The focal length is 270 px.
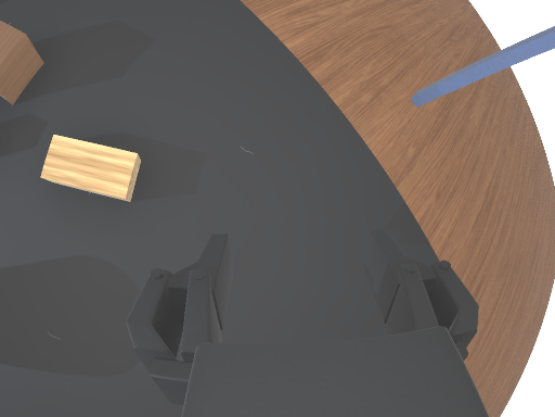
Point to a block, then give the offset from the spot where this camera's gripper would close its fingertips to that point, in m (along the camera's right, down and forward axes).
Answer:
(91, 167), offset (-0.122, -0.044, 0.021)

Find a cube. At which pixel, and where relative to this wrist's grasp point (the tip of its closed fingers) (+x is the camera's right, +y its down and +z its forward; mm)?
(16, 62), offset (-191, -121, -9)

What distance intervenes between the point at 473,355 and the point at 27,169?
2477 millimetres

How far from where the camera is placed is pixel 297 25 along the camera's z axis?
112.2cm

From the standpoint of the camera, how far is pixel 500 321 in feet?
5.575

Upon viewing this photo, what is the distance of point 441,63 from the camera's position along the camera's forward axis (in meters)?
1.568

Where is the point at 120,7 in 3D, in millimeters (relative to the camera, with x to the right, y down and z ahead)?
(-134, -172, 160)

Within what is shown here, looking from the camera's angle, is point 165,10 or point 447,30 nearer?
point 165,10

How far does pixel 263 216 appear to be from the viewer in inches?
7.66

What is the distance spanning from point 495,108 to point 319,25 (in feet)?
6.613

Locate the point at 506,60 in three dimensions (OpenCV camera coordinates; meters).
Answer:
(1.016, -0.656, 0.773)

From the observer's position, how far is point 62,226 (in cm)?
14.2

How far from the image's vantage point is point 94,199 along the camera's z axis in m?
0.153

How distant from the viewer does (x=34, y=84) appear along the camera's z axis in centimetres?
13.4

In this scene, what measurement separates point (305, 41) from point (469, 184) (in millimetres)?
1398

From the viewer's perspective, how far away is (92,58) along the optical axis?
153 mm

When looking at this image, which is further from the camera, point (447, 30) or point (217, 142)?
point (447, 30)

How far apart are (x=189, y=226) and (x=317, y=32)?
1.357 metres

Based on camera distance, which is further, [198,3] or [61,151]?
[198,3]
